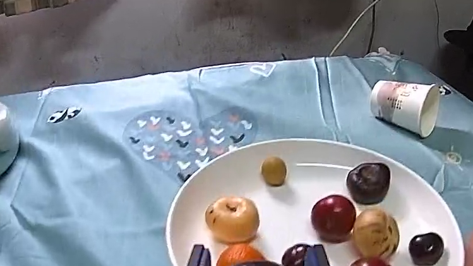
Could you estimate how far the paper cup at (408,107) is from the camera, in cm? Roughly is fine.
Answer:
47cm
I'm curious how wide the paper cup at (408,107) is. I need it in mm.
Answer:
60mm
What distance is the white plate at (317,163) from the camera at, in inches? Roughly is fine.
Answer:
16in
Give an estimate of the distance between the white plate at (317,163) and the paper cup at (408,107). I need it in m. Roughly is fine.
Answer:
0.16m
